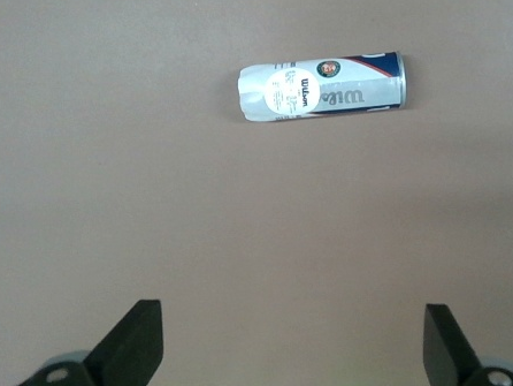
For this image, determine the depth of the can. Roughly is fine. Write numbers in words. Fifty-six centimetres
As viewed from the wrist camera, by how much is the can above or below the gripper's line? Roughly is fine. Write numbers in words. Up by twelve centimetres
Determine if the can is positioned left of the end effector. No
